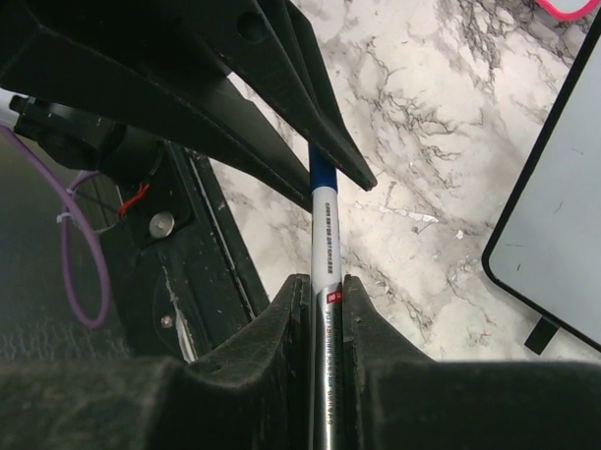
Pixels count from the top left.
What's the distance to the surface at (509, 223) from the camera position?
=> 27.5cm
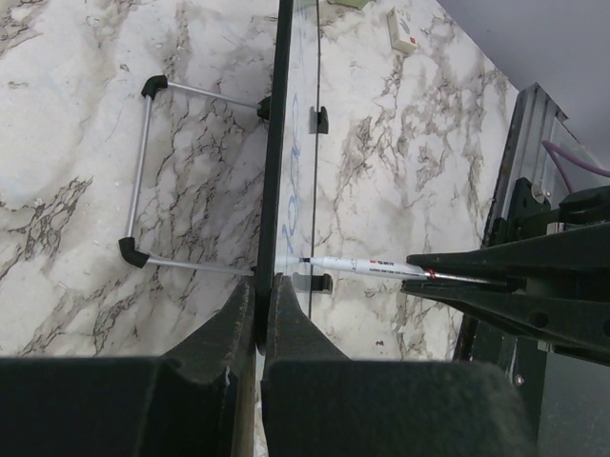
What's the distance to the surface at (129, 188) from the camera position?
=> 30.3cm
